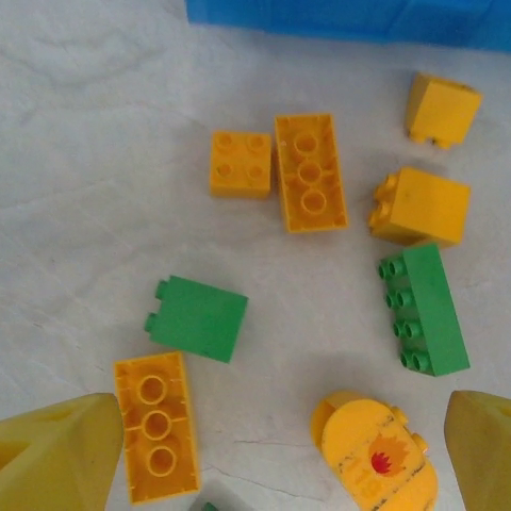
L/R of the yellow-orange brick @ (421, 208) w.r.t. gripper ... Right.
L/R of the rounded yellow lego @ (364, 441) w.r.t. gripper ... Right.
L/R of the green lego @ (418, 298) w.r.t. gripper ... Right.
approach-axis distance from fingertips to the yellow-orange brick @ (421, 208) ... 13.3 centimetres.
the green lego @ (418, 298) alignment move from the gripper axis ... Right 6.8 centimetres, down 3.6 centimetres.
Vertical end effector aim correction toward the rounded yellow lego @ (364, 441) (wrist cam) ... Down.
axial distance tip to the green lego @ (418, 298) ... 10.7 centimetres.
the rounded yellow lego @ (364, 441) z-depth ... 19.0 centimetres.
